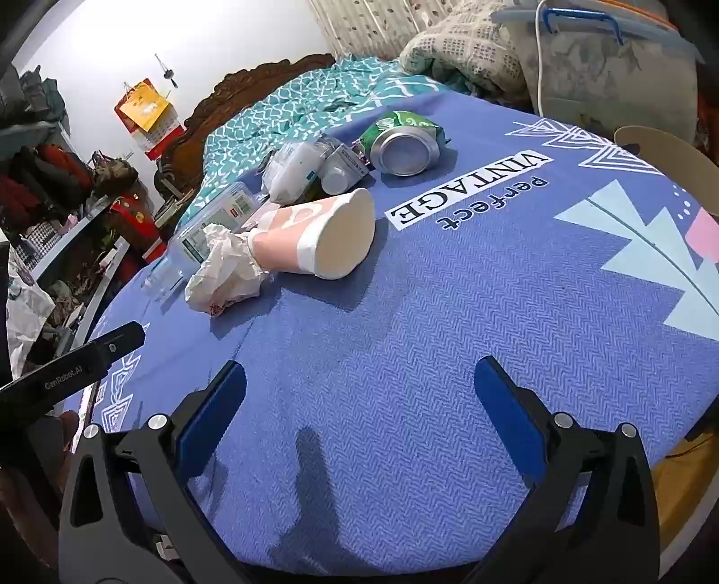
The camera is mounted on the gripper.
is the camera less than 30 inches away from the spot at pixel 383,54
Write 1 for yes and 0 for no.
0
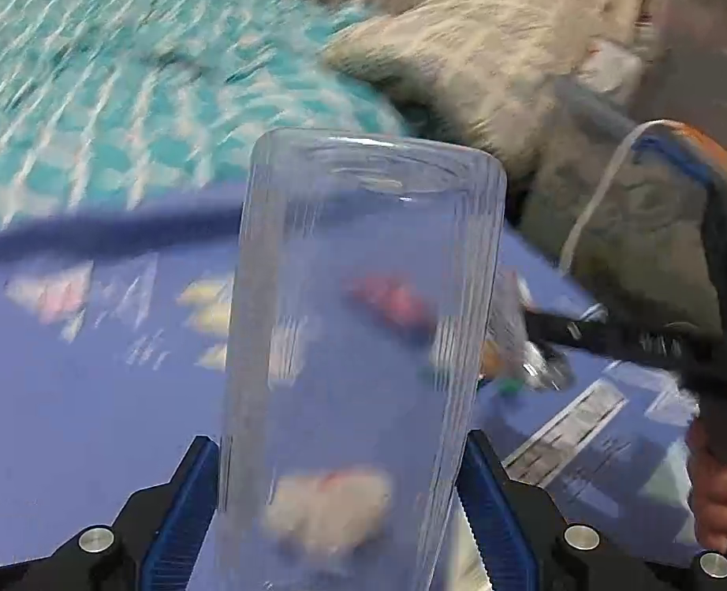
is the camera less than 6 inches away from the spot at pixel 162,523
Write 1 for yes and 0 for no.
1
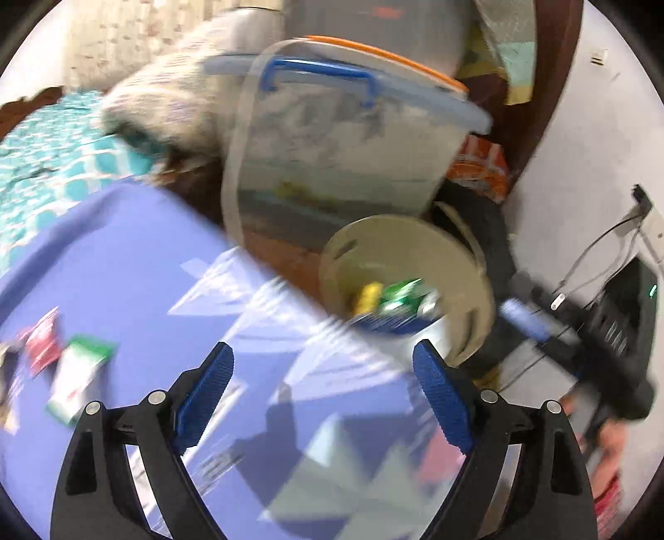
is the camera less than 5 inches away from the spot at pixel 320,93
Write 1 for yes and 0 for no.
0
